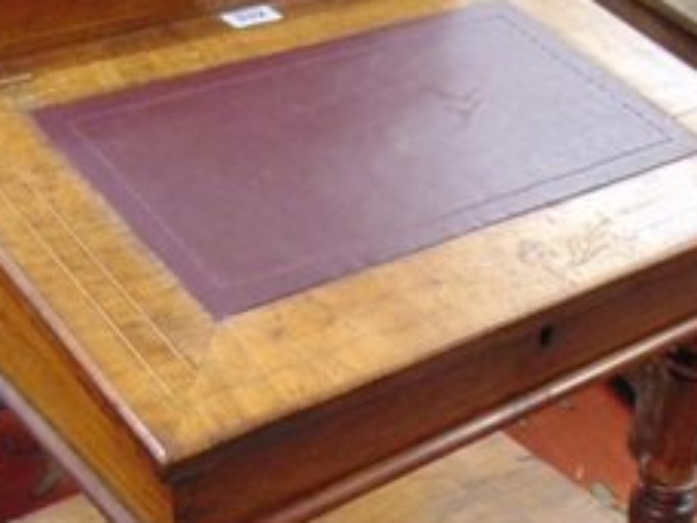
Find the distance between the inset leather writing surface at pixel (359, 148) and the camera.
approx. 123.1 cm
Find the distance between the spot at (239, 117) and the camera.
approx. 123.8 cm
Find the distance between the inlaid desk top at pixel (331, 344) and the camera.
approx. 109.7 cm
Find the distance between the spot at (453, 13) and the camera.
approx. 138.7 cm
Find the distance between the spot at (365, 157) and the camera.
approx. 122.5 cm
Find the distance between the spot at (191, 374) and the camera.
approx. 106.2 cm
